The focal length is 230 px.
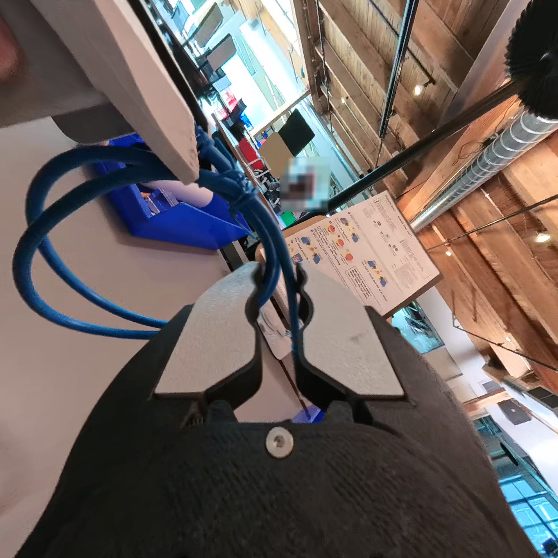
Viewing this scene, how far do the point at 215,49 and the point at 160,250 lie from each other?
3.079 metres

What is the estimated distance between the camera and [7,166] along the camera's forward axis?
0.827 ft

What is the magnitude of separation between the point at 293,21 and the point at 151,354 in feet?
23.906

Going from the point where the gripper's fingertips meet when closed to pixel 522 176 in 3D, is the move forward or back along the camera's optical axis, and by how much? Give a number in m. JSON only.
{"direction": "forward", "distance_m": 2.462}

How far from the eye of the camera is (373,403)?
0.203 ft

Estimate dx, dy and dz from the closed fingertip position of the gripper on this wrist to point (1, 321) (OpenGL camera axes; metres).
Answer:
(-0.217, -0.041, -0.038)

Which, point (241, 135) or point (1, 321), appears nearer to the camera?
point (1, 321)

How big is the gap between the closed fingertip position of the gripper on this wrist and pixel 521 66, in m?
1.368

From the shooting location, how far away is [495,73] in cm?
170.1

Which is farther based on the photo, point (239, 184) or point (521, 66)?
point (521, 66)

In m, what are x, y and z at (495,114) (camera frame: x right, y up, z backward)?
(2.034, 1.538, -2.195)

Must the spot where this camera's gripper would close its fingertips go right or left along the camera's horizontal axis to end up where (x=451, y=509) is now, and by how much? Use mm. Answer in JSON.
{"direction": "right", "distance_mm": 30}

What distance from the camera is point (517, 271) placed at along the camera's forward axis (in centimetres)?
361.5

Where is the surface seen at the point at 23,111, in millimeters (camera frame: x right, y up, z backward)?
(-73, 48, -67)

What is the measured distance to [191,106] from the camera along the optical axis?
95 mm

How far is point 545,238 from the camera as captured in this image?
9.735 feet

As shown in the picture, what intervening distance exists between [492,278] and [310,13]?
6.706 metres

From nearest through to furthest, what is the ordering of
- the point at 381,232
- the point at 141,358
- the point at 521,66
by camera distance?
the point at 141,358, the point at 381,232, the point at 521,66

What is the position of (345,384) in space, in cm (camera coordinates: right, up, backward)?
(1.8, -3.0, -6.5)

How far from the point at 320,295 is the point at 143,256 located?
1.145ft

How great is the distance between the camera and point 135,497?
42 mm

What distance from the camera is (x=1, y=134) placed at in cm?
26.5

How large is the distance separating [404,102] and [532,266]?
3386 millimetres

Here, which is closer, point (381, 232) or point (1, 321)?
point (1, 321)

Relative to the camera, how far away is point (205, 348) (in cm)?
7.6

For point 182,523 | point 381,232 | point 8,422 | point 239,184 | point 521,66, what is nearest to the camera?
point 182,523

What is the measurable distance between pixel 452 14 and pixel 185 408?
14.741ft
